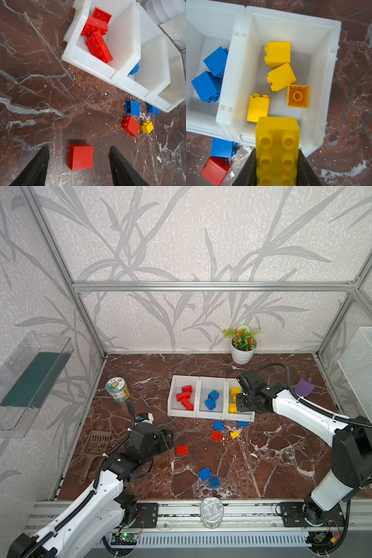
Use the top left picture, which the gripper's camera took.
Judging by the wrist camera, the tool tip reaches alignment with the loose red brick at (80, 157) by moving down.
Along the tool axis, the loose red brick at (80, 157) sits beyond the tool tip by 46mm.
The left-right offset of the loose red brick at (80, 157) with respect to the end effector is 4mm right.
